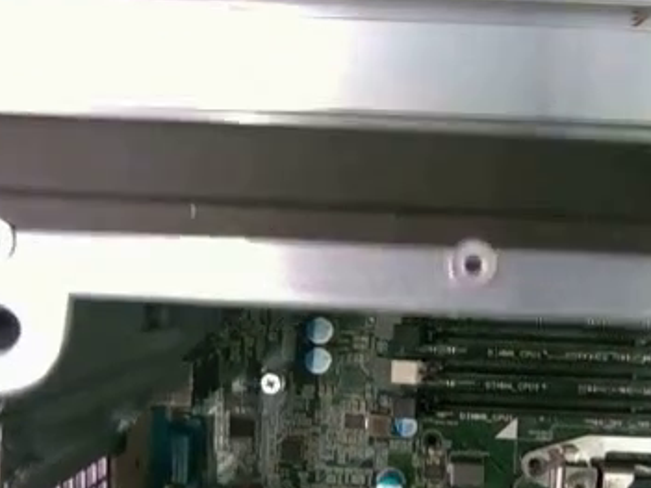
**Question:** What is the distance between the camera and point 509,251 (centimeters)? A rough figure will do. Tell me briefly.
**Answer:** About 7 centimetres from the camera.

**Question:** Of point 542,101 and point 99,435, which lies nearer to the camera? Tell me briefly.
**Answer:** Point 99,435.

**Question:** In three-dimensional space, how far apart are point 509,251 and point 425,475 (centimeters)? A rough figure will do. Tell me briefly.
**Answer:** Approximately 17 centimetres.

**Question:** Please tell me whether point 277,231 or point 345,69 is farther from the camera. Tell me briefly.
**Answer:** Point 345,69, by depth.

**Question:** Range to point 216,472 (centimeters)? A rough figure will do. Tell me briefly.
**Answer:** It's about 23 centimetres away.

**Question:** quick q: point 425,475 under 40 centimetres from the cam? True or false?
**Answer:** true

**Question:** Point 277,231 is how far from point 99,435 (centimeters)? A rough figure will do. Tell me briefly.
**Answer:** ~10 centimetres

